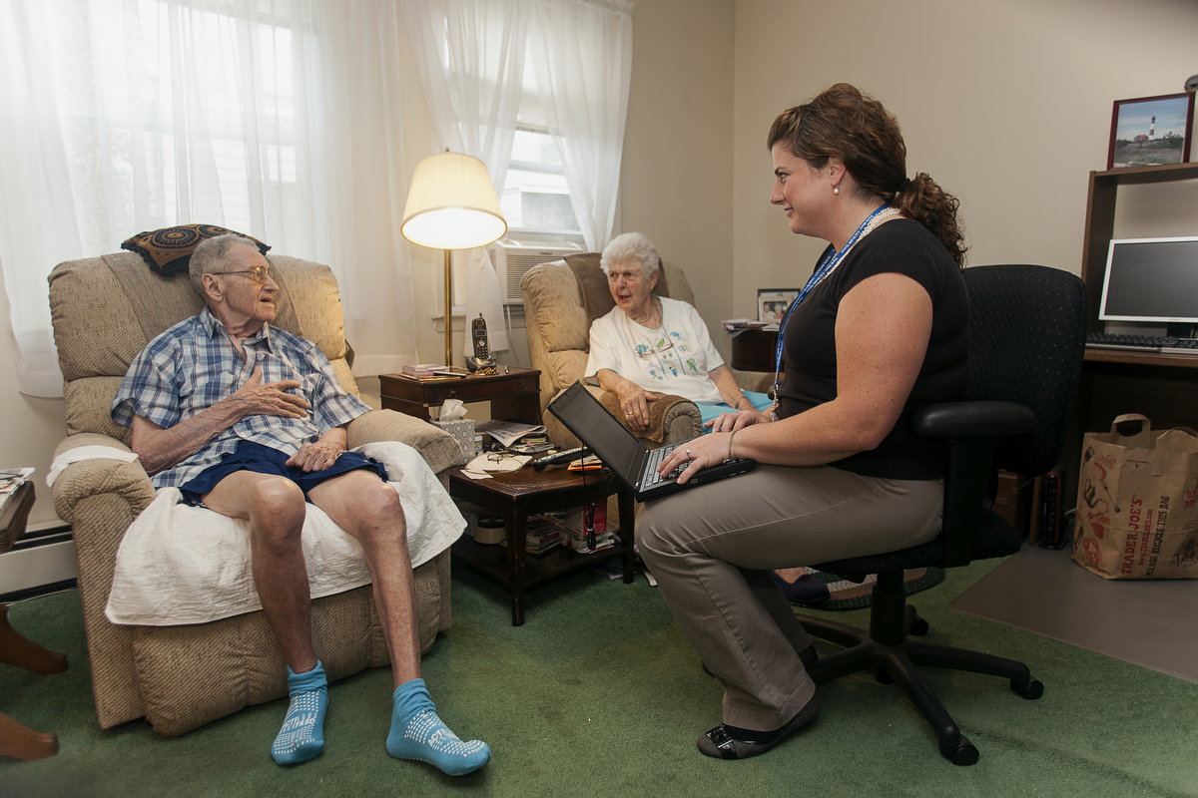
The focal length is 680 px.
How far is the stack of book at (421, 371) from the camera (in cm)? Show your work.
Edges: (401, 372), (447, 368)
Physical size parallel to the image plane ~ 16.4 cm
Apparent size = sqrt((447 - 401)**2 + (372 - 368)**2) = 46 px
Depth = focal length * physical size / apparent size = 680 * 16.4 / 46 = 242.4 cm
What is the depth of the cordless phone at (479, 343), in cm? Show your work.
Edges: (479, 313), (494, 373)
Physical size parallel to the image plane ~ 23.4 cm
Apparent size = sqrt((494 - 479)**2 + (373 - 313)**2) = 62 px
Depth = focal length * physical size / apparent size = 680 * 23.4 / 62 = 256.6 cm
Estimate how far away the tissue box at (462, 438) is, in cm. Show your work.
Edges: (435, 419), (465, 464)
Physical size parallel to the image plane ~ 16.8 cm
Apparent size = sqrt((465 - 435)**2 + (464 - 419)**2) = 54 px
Depth = focal length * physical size / apparent size = 680 * 16.8 / 54 = 211.6 cm
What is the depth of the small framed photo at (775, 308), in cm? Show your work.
Edges: (757, 291), (799, 291)
Physical size parallel to the image plane ~ 21.7 cm
Apparent size = 799 - 757 = 42 px
Depth = focal length * physical size / apparent size = 680 * 21.7 / 42 = 351.3 cm
